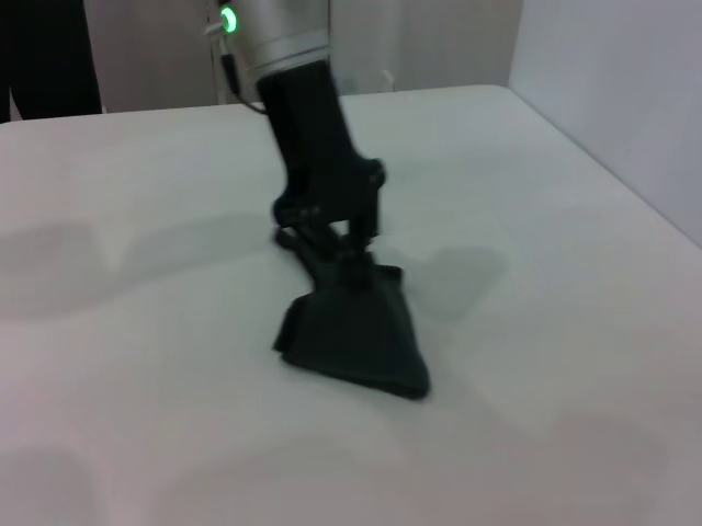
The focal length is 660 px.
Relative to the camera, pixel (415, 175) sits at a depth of 64.2 cm.
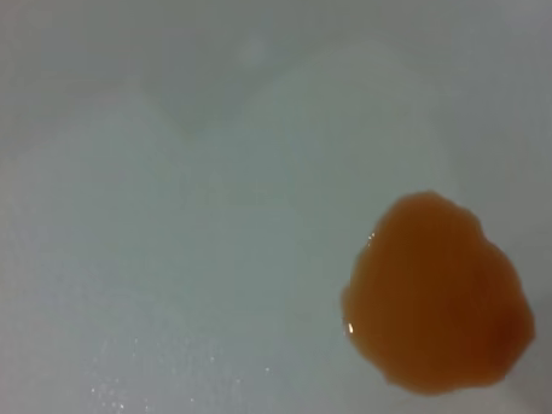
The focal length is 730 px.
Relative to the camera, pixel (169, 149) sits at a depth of 22.7 cm.
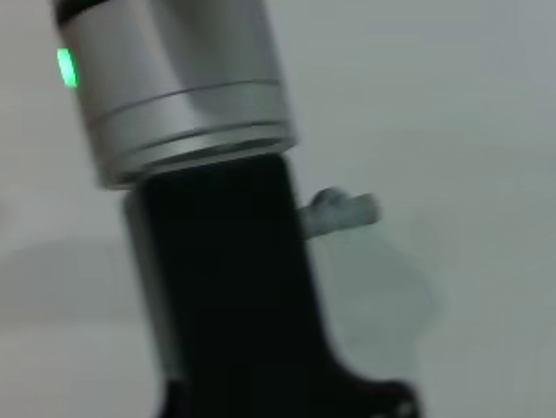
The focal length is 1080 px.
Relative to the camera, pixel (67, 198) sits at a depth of 56.2 cm.
